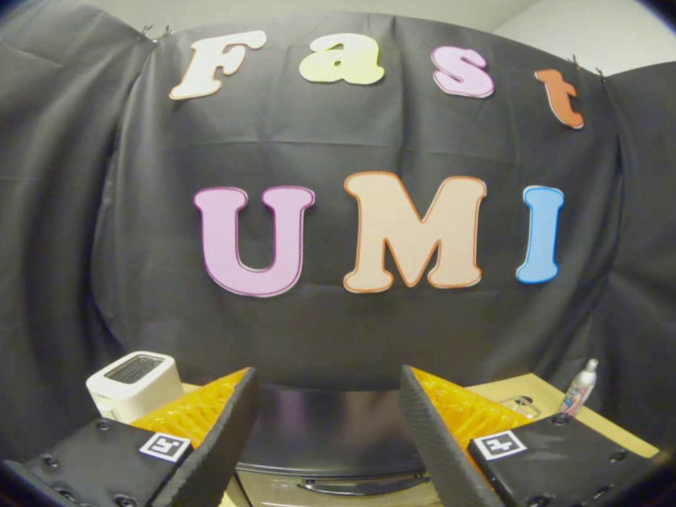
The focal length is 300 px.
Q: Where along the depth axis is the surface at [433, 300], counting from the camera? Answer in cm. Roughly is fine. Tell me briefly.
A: Estimated at 70 centimetres.
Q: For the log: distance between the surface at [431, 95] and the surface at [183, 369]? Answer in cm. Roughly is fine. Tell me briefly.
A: Around 109 centimetres.
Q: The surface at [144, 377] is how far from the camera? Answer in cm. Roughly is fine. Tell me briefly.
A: Depth: 42 centimetres.
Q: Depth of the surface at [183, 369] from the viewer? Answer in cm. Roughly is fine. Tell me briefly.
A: I'd estimate 69 centimetres.
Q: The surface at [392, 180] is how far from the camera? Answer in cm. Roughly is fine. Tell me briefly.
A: About 68 centimetres from the camera.
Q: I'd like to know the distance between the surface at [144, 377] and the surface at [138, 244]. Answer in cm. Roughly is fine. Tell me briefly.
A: I get 42 centimetres.
